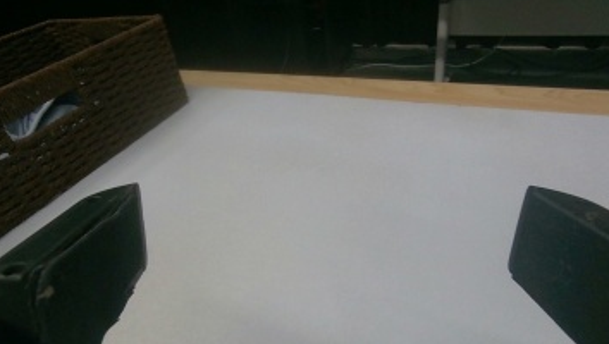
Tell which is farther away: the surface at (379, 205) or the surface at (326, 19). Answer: the surface at (326, 19)
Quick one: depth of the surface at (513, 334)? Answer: 0.210 m
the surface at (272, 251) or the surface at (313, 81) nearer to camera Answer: the surface at (272, 251)
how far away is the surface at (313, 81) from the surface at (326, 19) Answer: 1.226 m
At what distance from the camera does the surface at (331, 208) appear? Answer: 0.313 m
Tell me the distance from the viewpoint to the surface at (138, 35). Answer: 0.441 m
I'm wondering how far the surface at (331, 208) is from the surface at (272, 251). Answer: 0.062 m
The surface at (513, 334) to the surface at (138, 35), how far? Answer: 0.466 m
